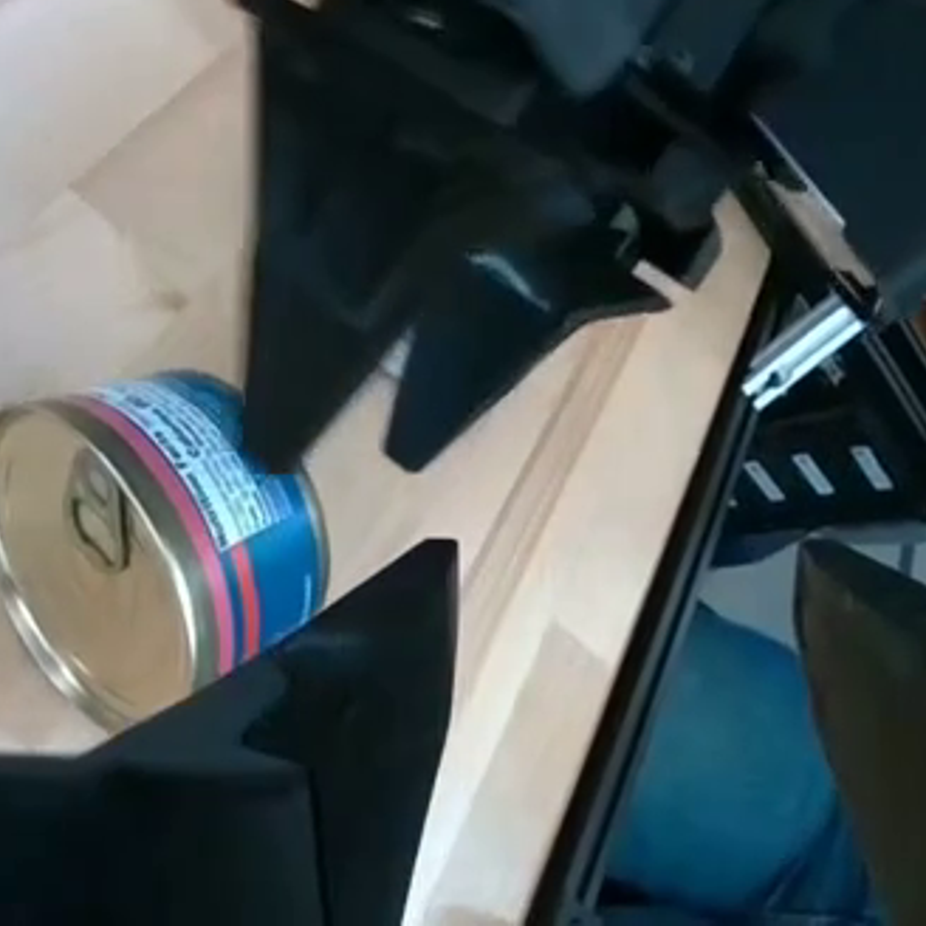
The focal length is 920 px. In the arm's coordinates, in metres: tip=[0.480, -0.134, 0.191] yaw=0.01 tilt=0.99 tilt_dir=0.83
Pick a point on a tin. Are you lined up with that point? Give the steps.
Tin: at (148, 537)
Where the gripper would land if it went straight down: (127, 645)
Error right in the picture: about -0.008 m (as if seen from straight overhead; perspective puts the point's pixel right of the landing spot)
Error up in the picture: about 0.020 m
Picture right, in the arm's axes = (cos(yaw), sin(yaw)) = (cos(0.01), sin(0.01)) = (1.000, 0.010)
Picture up, in the arm's axes = (-sin(yaw), cos(yaw)) = (-0.010, 1.000)
Move = error right * picture right + error up * picture up = -0.008 * (1.000, 0.010) + 0.020 * (-0.010, 1.000) = (-0.008, 0.020) m
Goal = tip + move = (0.480, -0.134) + (-0.008, 0.020) = (0.472, -0.114) m
Length of the move = sqrt((-0.008)^2 + 0.020^2) = 0.022 m
Lined up (within 0.02 m)? 0.022 >= 0.02, so no
